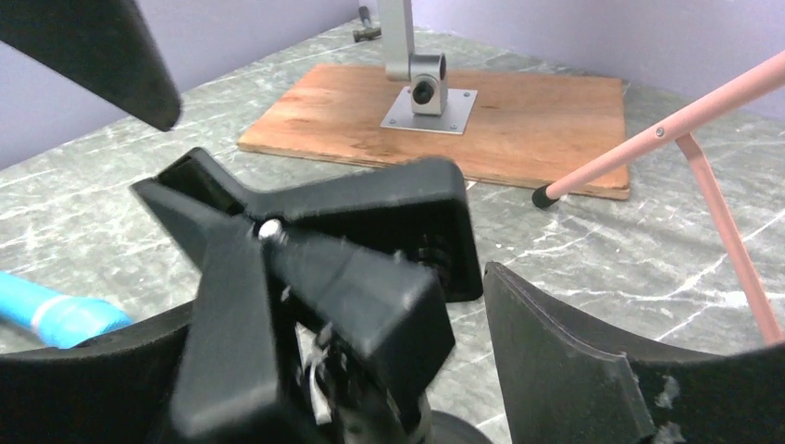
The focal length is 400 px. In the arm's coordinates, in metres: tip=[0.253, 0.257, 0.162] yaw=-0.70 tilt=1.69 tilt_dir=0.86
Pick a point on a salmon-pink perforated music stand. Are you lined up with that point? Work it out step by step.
Salmon-pink perforated music stand: at (761, 79)
Spot straight below the gripper: (419, 425)
Gap right in the picture ≈ 0.169 m
Gap up in the picture ≈ 0.076 m
Picture right, in the arm's axes = (cos(yaw), sin(yaw)) = (cos(-0.70), sin(-0.70)) = (0.765, -0.644)
Picture up, in the arm's axes = (-sin(yaw), cos(yaw)) = (0.644, 0.765)
Move = gap right · picture right + gap up · picture up = 0.169 · (0.765, -0.644) + 0.076 · (0.644, 0.765) = (0.178, -0.051) m
Target = tip + move = (0.253, 0.257) + (0.178, -0.051) = (0.431, 0.206) m
Distance to move = √(0.178² + (-0.051)²) = 0.185 m
Lined up (within 0.02 m)? 0.185 ≥ 0.02, so no
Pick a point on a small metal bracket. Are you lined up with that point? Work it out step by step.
Small metal bracket: at (448, 124)
Spot straight below the gripper: (419, 425)
Gap right in the picture ≈ 0.046 m
Gap up in the picture ≈ 0.323 m
Picture right, in the arm's axes = (cos(yaw), sin(yaw)) = (cos(-0.70), sin(-0.70)) = (0.765, -0.644)
Picture up, in the arm's axes = (-sin(yaw), cos(yaw)) = (0.644, 0.765)
Move = gap right · picture right + gap up · picture up = 0.046 · (0.765, -0.644) + 0.323 · (0.644, 0.765) = (0.243, 0.217) m
Target = tip + move = (0.253, 0.257) + (0.243, 0.217) = (0.496, 0.474) m
Distance to move = √(0.243² + 0.217²) = 0.326 m
Lined up (within 0.02 m)? 0.326 ≥ 0.02, so no
